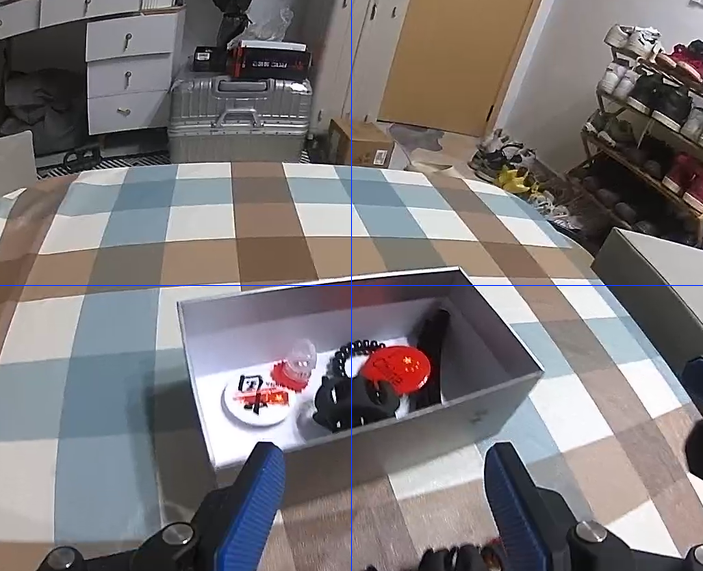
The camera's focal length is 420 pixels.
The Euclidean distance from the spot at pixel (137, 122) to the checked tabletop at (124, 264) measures 141 centimeters.
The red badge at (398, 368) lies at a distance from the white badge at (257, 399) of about 9 centimeters.
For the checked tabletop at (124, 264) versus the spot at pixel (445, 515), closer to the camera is the spot at pixel (445, 515).
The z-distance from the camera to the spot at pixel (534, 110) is 210 centimeters.
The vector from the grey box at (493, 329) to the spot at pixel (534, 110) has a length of 232 centimeters.
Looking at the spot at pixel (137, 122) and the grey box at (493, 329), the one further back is the spot at pixel (137, 122).
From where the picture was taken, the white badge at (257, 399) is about 24 centimeters away.
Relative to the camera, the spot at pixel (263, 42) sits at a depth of 119 centimeters.
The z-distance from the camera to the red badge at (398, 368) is 26 centimeters.
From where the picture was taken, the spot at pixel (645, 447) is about 26 centimeters away.
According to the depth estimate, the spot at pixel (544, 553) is 6 centimeters from the camera.
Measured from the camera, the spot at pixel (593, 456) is 25 centimeters away.
